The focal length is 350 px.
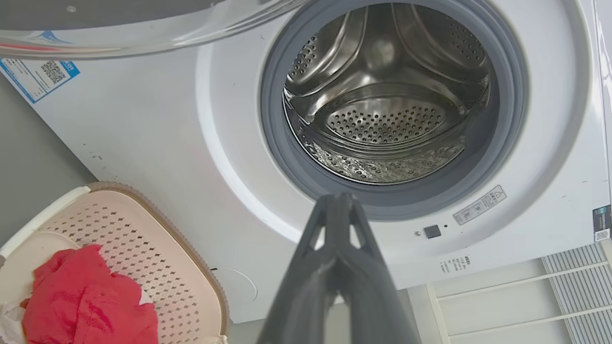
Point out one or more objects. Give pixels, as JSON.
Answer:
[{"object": "door", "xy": [107, 4]}]

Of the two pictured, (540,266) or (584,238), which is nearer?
(584,238)

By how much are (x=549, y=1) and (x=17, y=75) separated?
688 millimetres

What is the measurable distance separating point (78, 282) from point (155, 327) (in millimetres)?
145

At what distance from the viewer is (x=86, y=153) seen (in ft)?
1.86

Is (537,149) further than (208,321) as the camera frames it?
No

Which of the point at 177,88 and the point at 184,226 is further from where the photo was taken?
the point at 184,226

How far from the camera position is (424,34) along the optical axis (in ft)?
2.36

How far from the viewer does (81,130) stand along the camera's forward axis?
54.5 cm

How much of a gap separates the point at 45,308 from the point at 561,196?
0.67 metres

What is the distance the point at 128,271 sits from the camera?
0.57 m

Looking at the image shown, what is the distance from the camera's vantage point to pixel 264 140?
1.665 ft

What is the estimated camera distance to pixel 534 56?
376 millimetres

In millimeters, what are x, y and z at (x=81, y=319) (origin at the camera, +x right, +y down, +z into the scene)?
(-273, 180, 438)

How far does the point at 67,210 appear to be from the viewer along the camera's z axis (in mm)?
472

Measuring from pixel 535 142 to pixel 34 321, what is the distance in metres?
0.65

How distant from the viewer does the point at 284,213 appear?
0.57 m

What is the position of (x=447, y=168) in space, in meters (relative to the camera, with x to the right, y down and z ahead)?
(0.214, -0.006, 0.506)
